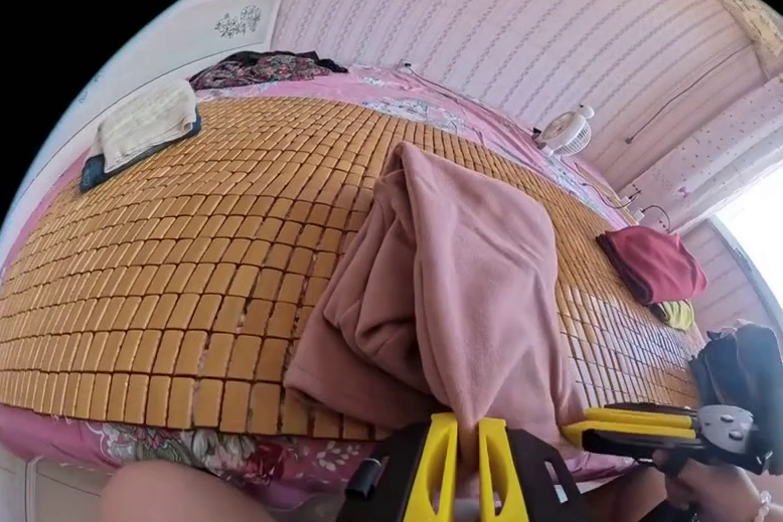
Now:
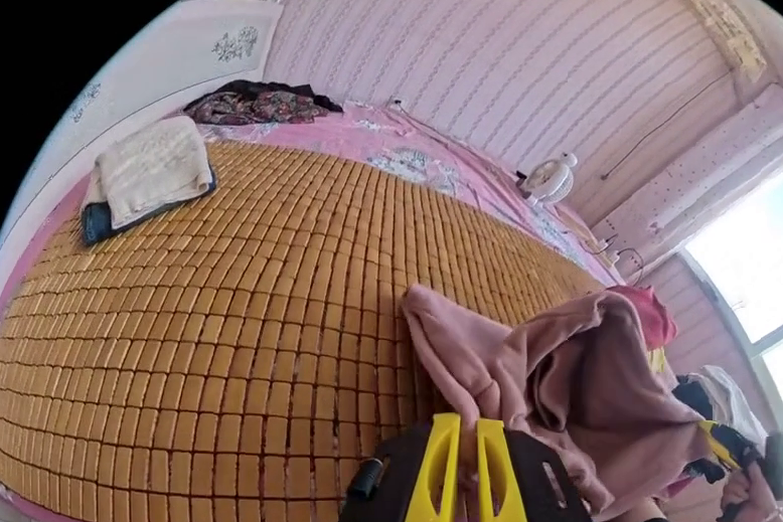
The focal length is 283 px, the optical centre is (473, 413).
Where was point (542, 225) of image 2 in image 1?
[558, 173]
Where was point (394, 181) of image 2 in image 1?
[387, 118]
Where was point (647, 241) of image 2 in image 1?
[675, 205]
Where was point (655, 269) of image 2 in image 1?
[684, 235]
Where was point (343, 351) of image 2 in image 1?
[282, 237]
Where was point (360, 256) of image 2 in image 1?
[330, 166]
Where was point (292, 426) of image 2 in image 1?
[203, 303]
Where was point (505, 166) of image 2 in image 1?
[522, 123]
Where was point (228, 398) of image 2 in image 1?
[157, 282]
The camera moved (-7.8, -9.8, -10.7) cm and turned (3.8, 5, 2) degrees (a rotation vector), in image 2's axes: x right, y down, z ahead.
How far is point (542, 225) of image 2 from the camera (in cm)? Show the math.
In image 1: (558, 173)
Lens distortion: too large to triangulate
Depth by eye ≈ 109.2 cm
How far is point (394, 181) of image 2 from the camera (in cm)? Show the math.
In image 1: (387, 118)
Lens distortion: too large to triangulate
Depth by eye ≈ 61.9 cm
